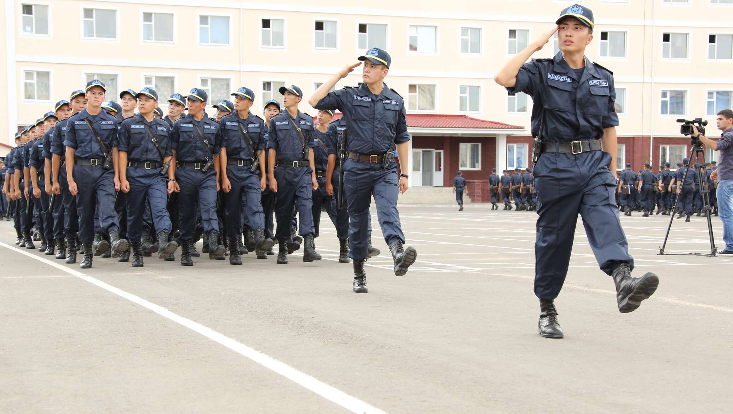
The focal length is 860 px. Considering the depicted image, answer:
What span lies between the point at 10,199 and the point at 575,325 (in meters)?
13.2

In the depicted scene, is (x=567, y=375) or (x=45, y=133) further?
(x=45, y=133)

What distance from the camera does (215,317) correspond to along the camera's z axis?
663cm

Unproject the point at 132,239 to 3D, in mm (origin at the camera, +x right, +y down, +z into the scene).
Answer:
(-3034, 415, 11148)

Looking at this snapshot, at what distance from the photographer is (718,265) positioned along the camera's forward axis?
1095cm

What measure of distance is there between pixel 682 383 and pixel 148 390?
2779 millimetres

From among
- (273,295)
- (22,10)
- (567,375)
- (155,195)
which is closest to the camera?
(567,375)

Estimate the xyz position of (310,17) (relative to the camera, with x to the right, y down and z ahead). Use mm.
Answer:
(-3091, -10423, 47406)

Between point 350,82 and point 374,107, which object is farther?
point 350,82

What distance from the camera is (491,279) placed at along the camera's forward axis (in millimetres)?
9273

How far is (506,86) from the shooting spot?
5.83 metres

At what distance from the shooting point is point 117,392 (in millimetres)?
4363

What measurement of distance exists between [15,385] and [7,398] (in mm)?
284

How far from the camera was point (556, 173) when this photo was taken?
573 centimetres

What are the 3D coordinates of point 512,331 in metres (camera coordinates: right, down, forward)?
(1.03, 0.88, 6.08)

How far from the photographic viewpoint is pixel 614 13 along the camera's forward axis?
5016cm

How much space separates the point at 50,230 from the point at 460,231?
32.0 feet

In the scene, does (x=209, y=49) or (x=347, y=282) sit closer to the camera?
(x=347, y=282)

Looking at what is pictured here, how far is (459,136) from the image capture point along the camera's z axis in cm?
5066

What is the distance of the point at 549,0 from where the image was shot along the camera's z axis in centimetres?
4972

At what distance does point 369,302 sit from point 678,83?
48.3m

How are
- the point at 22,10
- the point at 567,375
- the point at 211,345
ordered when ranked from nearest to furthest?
the point at 567,375 < the point at 211,345 < the point at 22,10

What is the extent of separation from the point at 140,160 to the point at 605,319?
6.79 meters
